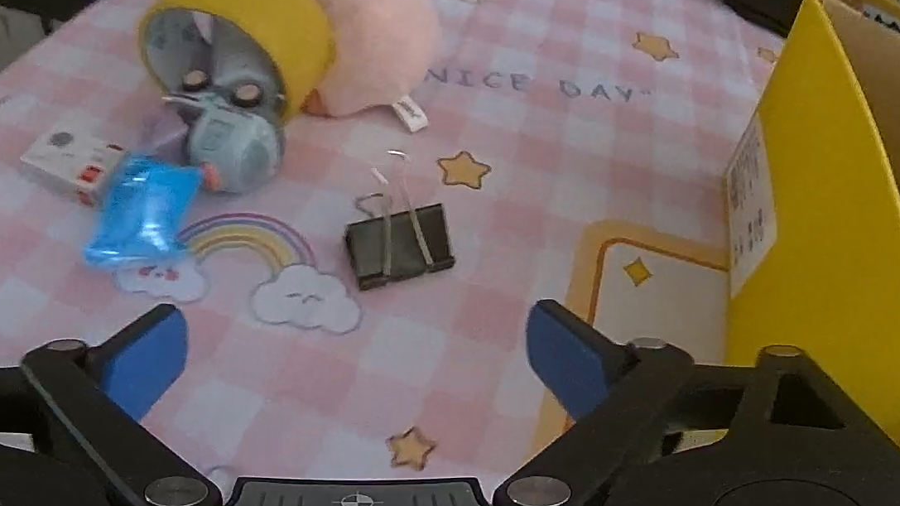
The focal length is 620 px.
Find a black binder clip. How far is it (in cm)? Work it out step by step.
Pixel: (401, 246)
Edge pixels: (345, 235), (443, 209)
Span in pixels = √((443 − 345)² + (235 − 209)²) = 101 px
Real span ≈ 4.2 cm
Depth = focal length × real span ÷ span in pixels = 620 × 4.2 ÷ 101 = 25.8 cm
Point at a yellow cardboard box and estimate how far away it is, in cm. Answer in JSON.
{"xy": [875, 171], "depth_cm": 14.0}
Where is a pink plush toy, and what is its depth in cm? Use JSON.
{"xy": [378, 7], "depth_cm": 29.1}
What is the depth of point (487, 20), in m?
0.408
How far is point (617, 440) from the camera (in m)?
0.064
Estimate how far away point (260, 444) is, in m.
0.199
